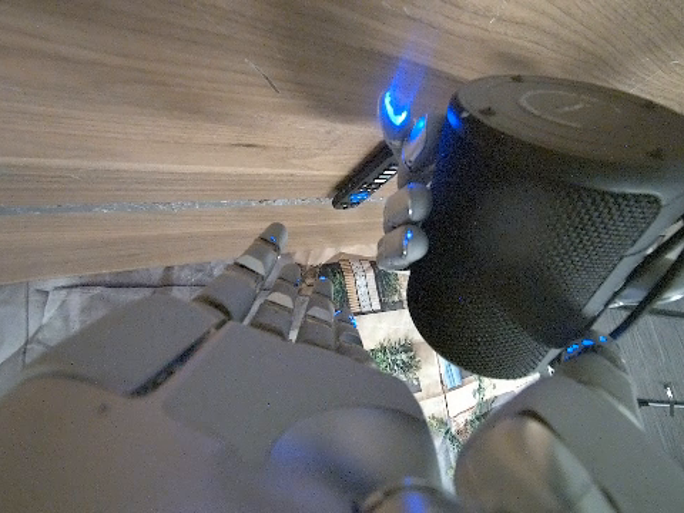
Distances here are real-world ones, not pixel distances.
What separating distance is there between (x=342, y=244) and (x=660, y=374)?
187.2 cm

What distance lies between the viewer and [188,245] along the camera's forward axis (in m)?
0.485

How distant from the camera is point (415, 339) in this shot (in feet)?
2.567

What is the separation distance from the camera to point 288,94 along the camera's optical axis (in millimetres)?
233

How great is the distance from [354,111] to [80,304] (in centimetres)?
50.0

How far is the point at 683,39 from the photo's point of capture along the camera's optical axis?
289 mm

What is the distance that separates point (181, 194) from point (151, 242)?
148 millimetres

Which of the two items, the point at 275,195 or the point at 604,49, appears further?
the point at 275,195

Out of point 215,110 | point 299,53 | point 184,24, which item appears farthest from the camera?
point 215,110

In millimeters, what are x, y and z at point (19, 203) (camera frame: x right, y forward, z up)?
(-274, 275, 42)

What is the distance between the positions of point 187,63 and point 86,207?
20.5cm

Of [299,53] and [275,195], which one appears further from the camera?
[275,195]

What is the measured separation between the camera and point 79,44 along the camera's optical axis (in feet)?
0.536

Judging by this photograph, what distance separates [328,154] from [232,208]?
143 millimetres

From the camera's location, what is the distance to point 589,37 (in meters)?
0.256

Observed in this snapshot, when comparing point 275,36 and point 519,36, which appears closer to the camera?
point 275,36

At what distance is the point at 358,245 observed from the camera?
2.535ft

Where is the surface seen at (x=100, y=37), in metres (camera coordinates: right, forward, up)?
(-0.120, 0.163, 0.100)

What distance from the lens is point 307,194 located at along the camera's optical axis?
412 mm

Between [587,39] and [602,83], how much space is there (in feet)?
0.333

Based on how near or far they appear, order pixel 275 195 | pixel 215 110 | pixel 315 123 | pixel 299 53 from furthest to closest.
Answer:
1. pixel 275 195
2. pixel 315 123
3. pixel 215 110
4. pixel 299 53

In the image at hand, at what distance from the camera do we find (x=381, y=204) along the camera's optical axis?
0.521 meters

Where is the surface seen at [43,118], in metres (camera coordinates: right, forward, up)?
(-0.183, 0.200, 0.078)
